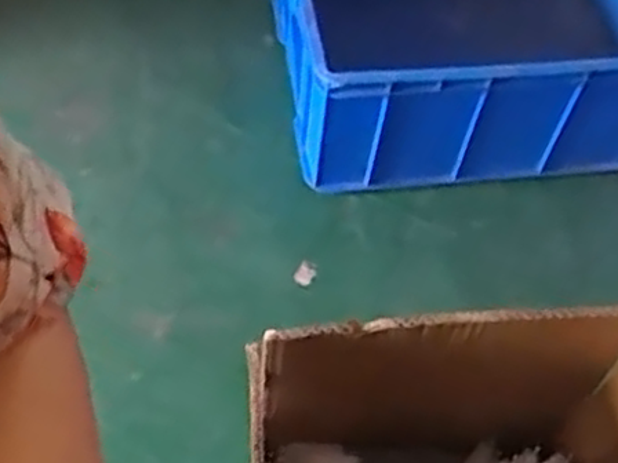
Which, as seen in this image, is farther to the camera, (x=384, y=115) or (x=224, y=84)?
(x=224, y=84)

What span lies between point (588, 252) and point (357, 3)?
1.726ft

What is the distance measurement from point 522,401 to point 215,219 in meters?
0.57

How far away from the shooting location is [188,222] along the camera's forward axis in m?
1.23

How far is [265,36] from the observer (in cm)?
139.9

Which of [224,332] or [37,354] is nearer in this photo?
[37,354]

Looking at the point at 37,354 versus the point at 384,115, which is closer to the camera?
the point at 37,354

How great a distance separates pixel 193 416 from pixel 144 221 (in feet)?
0.95

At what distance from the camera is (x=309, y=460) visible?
0.77 m

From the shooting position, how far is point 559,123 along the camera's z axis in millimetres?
1135

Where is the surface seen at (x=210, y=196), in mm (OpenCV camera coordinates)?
(-133, -47, 1244)

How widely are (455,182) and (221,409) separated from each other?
437 mm

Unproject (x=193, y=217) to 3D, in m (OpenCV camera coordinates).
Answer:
(-0.154, -0.019, 1.232)

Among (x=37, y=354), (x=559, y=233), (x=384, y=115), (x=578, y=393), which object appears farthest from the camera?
(x=559, y=233)

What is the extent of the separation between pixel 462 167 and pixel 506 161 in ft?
0.18

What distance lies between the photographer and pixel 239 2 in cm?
148.1

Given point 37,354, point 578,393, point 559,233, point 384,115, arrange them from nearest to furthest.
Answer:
point 37,354, point 578,393, point 384,115, point 559,233

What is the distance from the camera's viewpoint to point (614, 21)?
1.26 metres

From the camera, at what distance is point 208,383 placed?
3.600ft

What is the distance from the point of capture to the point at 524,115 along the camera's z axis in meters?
1.12

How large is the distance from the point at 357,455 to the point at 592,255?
57.3cm

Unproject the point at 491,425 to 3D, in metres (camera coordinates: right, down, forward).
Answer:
(0.155, 0.165, 0.797)

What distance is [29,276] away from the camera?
0.28 meters
